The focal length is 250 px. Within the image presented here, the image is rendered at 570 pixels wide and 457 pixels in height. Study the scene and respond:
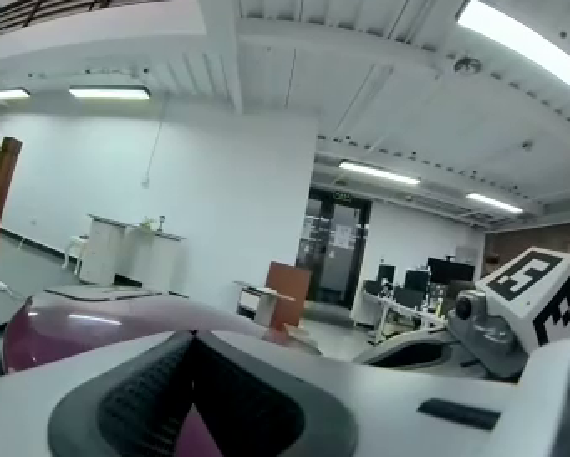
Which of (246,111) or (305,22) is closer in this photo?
(305,22)

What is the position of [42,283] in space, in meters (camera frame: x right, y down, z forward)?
(-2.148, 0.589, 1.601)

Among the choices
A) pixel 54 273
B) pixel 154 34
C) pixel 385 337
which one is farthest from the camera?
pixel 385 337

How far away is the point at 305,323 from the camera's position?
4.610 metres

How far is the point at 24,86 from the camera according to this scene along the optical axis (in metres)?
2.280

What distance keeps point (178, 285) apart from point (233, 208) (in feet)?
3.668

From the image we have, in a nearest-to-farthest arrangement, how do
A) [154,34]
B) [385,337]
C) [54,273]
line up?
[154,34] < [54,273] < [385,337]

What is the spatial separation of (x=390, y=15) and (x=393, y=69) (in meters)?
0.598

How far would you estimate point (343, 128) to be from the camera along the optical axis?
3.457 metres

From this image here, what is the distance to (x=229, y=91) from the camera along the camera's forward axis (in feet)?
9.149

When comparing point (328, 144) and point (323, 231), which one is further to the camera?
point (323, 231)

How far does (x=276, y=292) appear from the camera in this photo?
2.585 m

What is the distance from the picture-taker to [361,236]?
18.774 ft

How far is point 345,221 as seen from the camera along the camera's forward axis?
5.696 m

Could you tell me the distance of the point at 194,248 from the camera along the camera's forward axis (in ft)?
9.177

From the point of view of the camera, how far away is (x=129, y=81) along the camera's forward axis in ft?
8.231

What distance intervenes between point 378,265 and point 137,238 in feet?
15.630

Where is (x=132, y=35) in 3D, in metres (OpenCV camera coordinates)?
(-1.179, -1.698, 1.553)

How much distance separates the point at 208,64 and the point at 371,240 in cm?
462.0

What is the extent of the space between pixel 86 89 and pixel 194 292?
2.834 m

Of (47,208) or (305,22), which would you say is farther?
(47,208)

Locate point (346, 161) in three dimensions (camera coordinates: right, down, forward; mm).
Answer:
(877, -900, 3596)

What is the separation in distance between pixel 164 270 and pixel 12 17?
4.502 meters
